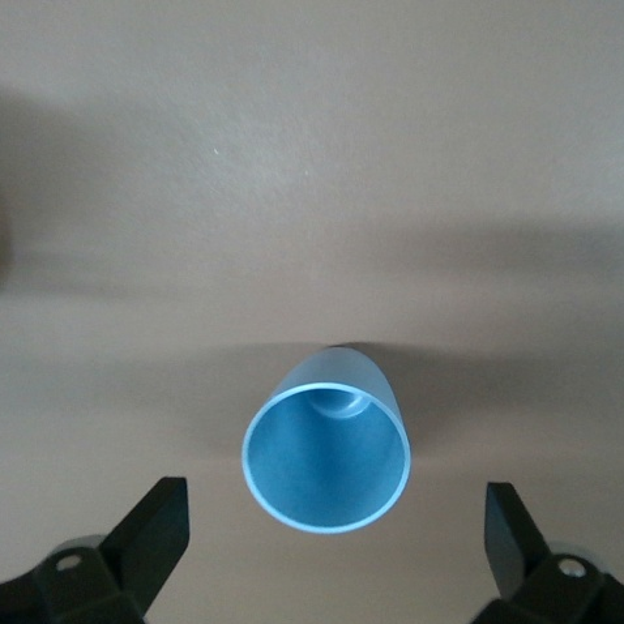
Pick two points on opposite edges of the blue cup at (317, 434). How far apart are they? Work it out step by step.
Real size ≈ 8.0 cm
Edges: (274, 391), (389, 506)
Size in pixels = sqrt((389 - 274)^2 + (506 - 391)^2) = 163 px
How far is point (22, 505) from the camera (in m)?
0.363
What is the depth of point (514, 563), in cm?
11.9
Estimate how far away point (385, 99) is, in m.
0.295
